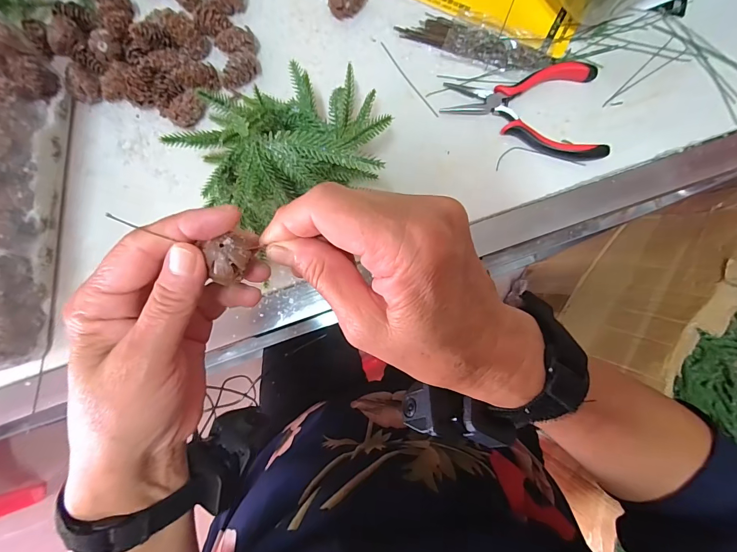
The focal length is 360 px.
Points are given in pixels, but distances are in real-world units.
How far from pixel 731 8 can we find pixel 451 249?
411 millimetres

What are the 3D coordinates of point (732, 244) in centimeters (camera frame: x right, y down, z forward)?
(59.4, -5.1, 58.8)

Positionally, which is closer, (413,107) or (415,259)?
(415,259)

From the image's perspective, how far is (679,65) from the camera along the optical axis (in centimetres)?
31.7

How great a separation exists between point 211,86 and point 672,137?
399 millimetres

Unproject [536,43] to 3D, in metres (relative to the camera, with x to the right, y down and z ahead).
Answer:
(0.148, -0.205, 0.318)

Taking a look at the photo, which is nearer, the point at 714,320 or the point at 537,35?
the point at 537,35

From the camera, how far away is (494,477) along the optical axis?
0.277 m

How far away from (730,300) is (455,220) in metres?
0.687

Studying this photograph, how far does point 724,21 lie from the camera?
318 millimetres

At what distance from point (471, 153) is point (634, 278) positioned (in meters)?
0.551

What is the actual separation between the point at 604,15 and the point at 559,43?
0.048 meters

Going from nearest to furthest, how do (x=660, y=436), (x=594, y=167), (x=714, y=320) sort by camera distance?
(x=660, y=436) < (x=594, y=167) < (x=714, y=320)

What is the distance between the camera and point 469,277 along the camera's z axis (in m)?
0.143

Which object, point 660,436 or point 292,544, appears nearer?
point 660,436

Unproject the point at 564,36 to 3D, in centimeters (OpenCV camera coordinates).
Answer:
(17.5, -21.3, 32.0)

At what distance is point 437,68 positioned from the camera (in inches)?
12.67

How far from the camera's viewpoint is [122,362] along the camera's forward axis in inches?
6.01

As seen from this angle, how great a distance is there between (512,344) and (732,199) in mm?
746

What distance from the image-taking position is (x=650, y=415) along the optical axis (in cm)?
19.5

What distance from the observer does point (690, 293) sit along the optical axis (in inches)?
23.64

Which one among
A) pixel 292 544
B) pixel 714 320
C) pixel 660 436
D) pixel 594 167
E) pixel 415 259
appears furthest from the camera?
pixel 714 320

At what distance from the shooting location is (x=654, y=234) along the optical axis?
70.3 cm
